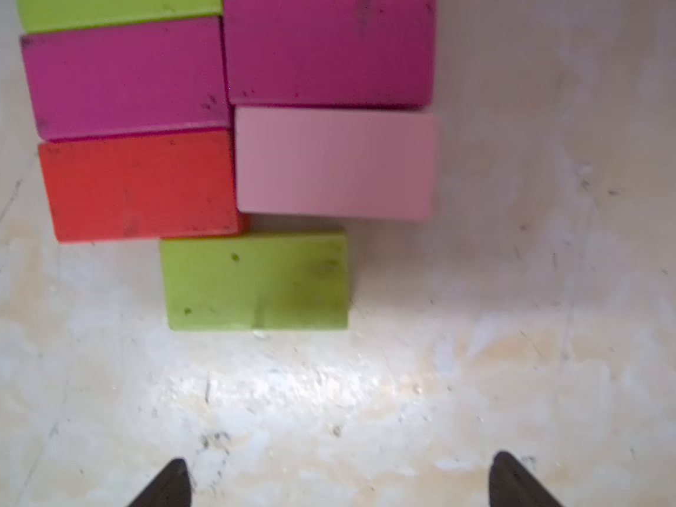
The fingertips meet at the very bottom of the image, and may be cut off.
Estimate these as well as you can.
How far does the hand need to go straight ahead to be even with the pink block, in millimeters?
About 60 mm along the axis.
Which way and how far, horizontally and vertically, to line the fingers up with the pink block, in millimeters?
That's 1 mm to the right and 59 mm up.
